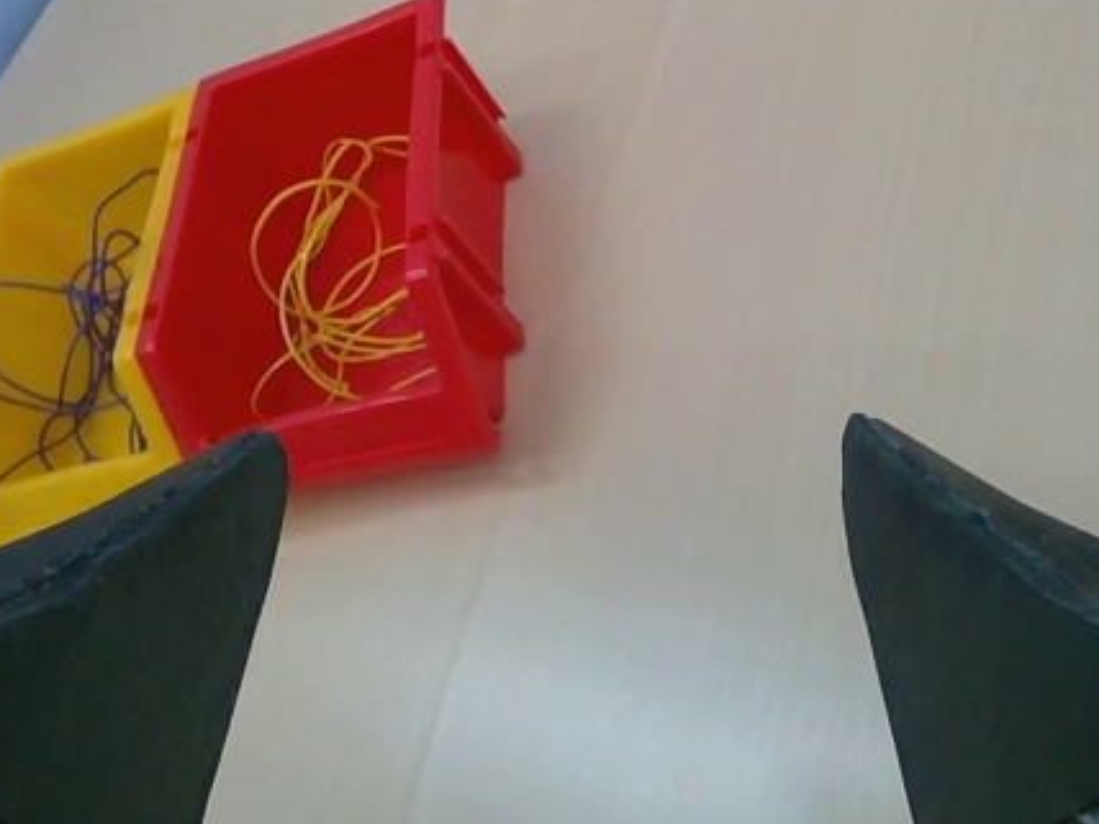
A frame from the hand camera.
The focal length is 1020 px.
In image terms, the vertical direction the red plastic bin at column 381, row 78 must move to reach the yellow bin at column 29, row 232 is down.
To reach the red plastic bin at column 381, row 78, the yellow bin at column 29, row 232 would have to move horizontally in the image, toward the right.
